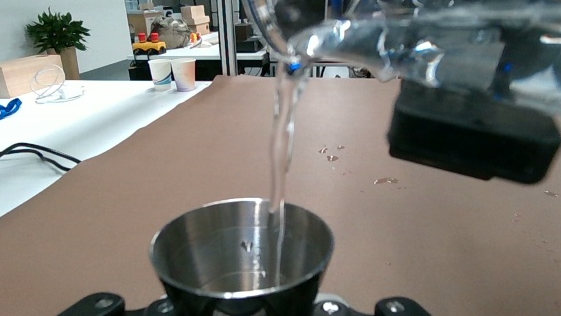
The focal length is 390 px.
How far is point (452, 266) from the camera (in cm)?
36.5
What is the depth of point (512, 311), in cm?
31.1
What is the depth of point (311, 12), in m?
0.132
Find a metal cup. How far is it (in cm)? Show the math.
Location: (244, 307)
Opposite edges: (166, 289), (317, 289)
Span in pixels = 317 - 166 = 151 px
Physical span: about 3.9 cm
Distance from the camera = focal length * physical span / span in pixels = 390 * 3.9 / 151 = 10.1 cm
